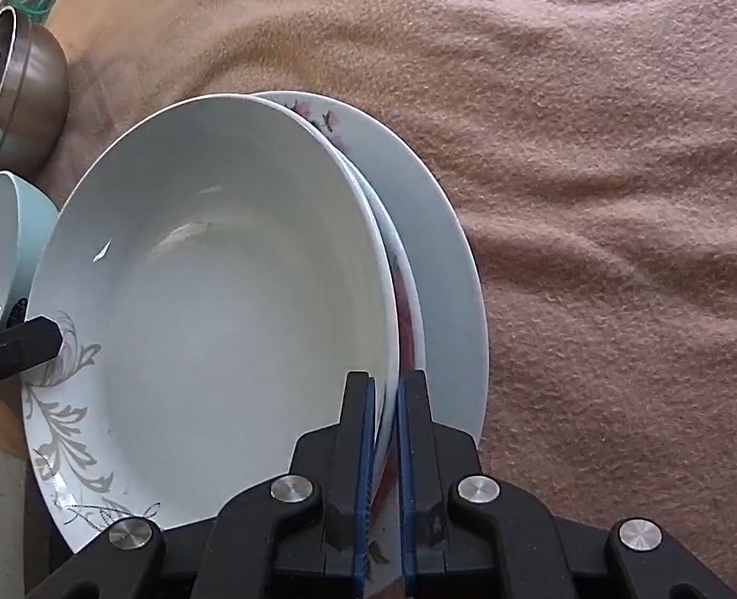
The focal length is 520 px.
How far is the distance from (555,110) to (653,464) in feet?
0.40

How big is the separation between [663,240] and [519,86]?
74 millimetres

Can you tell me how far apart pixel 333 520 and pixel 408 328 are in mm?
65

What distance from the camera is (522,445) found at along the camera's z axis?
15.6 cm

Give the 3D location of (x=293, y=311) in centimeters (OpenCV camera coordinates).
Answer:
(-2.4, 0.4, 16.7)

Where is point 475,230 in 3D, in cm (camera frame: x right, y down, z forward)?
(3.6, -2.3, 17.0)

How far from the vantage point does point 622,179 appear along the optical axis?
150 mm

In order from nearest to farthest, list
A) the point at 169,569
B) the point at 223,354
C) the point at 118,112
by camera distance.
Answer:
the point at 169,569 → the point at 223,354 → the point at 118,112

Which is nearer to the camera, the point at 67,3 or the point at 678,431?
the point at 678,431

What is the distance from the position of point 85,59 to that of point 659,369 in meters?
0.41

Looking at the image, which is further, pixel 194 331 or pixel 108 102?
pixel 108 102

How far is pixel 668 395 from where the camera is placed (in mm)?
136

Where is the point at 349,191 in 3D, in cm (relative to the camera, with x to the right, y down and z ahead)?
(-0.5, -2.8, 13.4)

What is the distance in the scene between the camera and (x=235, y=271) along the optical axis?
7.17 inches

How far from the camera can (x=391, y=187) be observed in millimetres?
151

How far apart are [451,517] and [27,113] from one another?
349 millimetres

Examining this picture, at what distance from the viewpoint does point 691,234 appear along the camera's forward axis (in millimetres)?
137

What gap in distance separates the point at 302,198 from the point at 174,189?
63mm

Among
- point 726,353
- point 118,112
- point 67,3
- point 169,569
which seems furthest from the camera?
point 67,3

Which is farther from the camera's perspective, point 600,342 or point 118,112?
point 118,112

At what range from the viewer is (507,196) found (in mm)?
169

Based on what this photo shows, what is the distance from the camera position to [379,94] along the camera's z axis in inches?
7.66

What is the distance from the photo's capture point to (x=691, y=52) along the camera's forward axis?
0.457 ft
